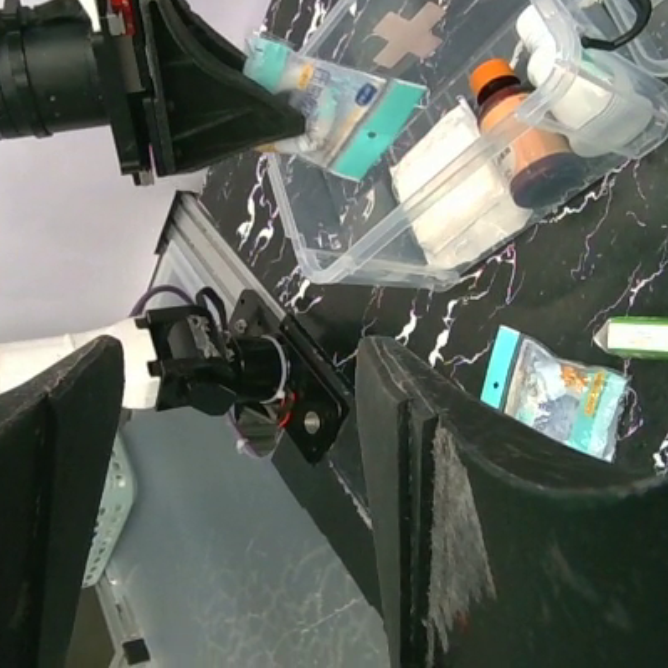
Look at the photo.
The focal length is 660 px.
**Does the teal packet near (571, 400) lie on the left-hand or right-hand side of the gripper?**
Right

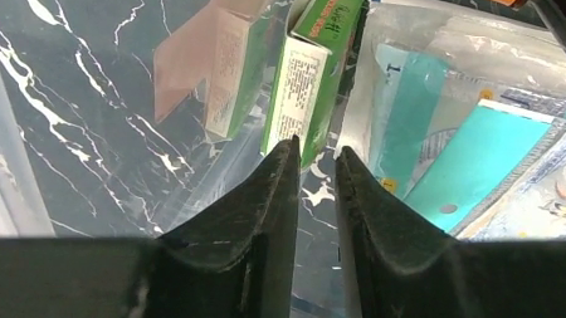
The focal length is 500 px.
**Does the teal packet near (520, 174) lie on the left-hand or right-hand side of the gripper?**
Right

